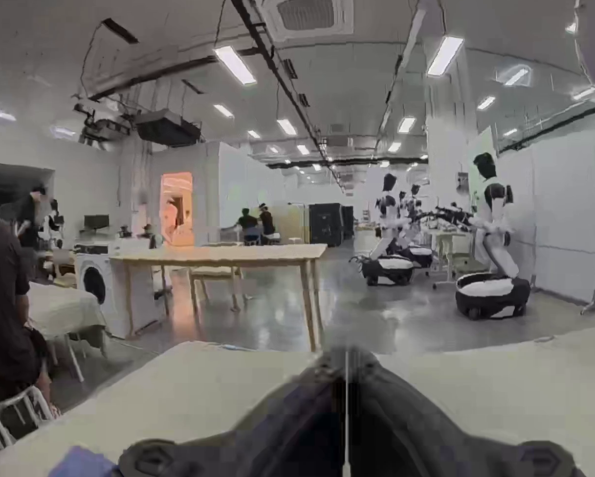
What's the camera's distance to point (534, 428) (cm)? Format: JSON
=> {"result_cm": 37.7}
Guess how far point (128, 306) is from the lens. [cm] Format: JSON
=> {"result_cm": 212.9}
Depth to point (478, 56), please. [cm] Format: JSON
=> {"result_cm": 484.7}
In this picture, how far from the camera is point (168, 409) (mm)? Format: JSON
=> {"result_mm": 658}
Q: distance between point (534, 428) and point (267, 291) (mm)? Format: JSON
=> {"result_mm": 3711}
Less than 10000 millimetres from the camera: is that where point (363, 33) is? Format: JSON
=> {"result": true}
